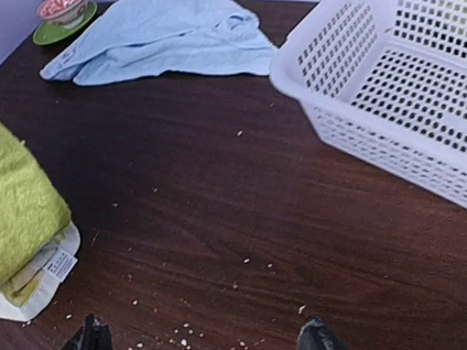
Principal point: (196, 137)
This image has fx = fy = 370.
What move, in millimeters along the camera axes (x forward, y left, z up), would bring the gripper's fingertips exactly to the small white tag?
[265, 141, -77]

